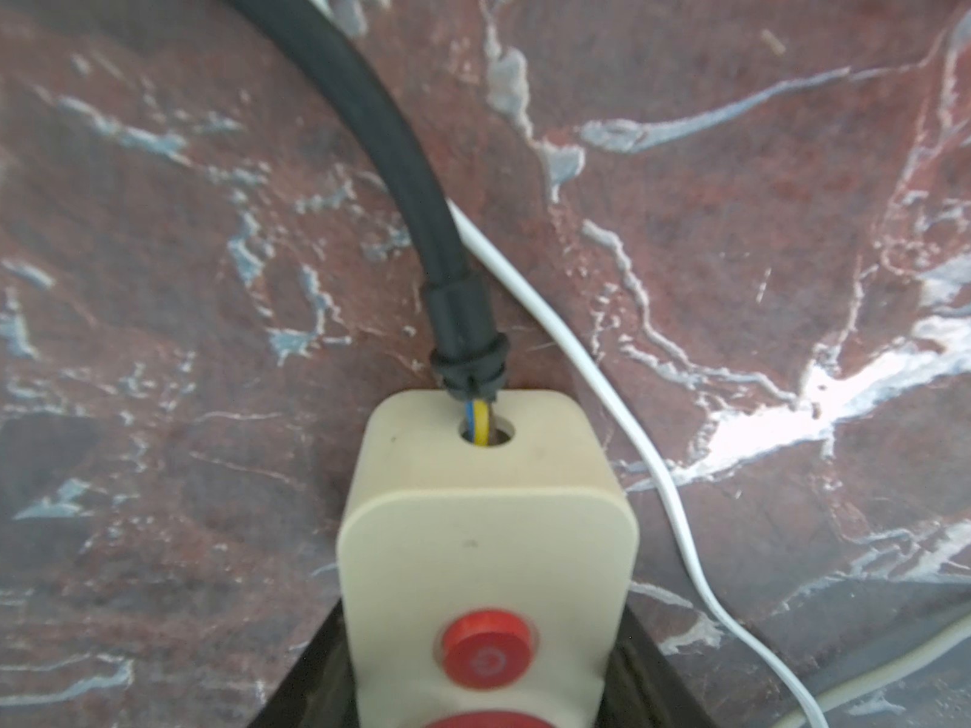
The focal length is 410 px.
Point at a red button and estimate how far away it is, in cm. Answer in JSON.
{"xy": [488, 656], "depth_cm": 6.7}
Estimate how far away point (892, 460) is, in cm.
10.3
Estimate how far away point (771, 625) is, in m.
0.124
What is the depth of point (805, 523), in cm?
10.8
